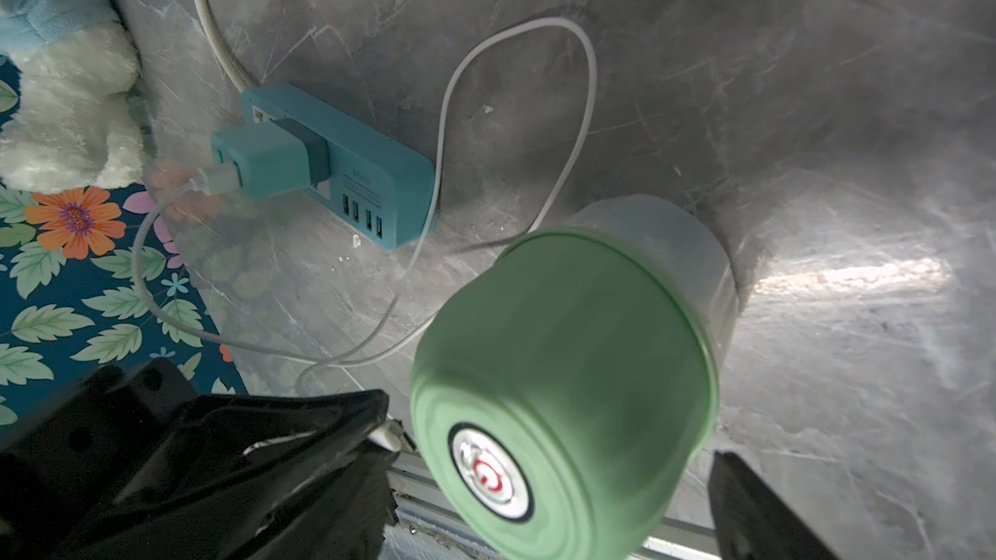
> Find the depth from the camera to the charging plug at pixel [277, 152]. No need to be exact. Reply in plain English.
About 9 in from the camera.
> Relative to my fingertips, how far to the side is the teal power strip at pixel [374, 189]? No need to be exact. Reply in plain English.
For the teal power strip at pixel [374, 189]: 4 in to the left.
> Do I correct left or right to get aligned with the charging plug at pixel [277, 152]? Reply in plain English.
I'm going with left.
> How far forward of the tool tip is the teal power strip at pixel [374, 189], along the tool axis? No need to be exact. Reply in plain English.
7 in.
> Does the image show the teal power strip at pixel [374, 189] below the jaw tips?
No.
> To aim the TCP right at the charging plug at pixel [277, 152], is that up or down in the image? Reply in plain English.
Up, in the image.
